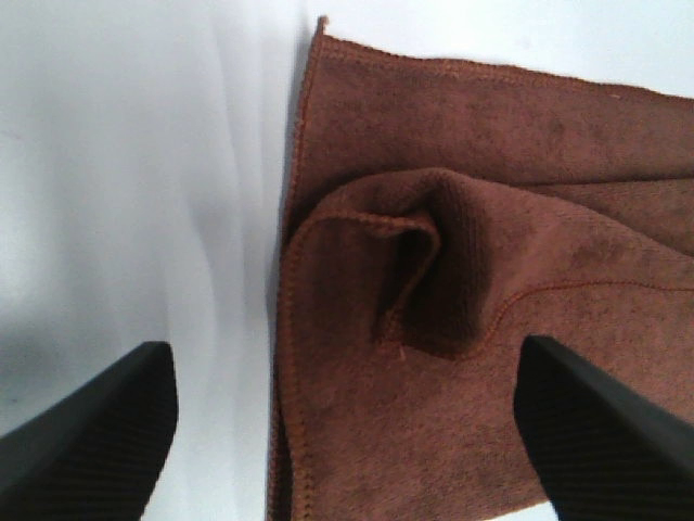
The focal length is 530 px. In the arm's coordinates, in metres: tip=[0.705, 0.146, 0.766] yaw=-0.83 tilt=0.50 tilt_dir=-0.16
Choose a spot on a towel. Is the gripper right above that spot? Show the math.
Towel: at (478, 206)
Going straight down, the gripper lands at: (288, 337)
Error right in the picture ~ 0.047 m
Error up in the picture ~ 0.038 m
Picture right, in the arm's axes = (cos(yaw), sin(yaw)) = (cos(-0.83), sin(-0.83)) = (0.675, -0.738)
Picture up, in the arm's axes = (-sin(yaw), cos(yaw)) = (0.738, 0.675)
Move = error right * picture right + error up * picture up = 0.047 * (0.675, -0.738) + 0.038 * (0.738, 0.675) = (0.060, -0.009) m
Target = tip + move = (0.705, 0.146) + (0.060, -0.009) = (0.765, 0.137) m
Distance to move = sqrt(0.060**2 + (-0.009)**2) = 0.061 m
Lined up (within 0.02 m)? 0.061 >= 0.02, so no
